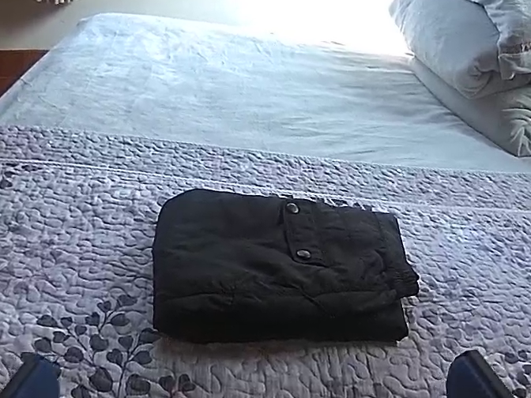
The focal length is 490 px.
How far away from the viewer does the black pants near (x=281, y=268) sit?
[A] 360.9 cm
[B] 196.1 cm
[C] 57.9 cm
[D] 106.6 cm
C
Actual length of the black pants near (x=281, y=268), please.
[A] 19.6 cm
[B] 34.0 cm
B
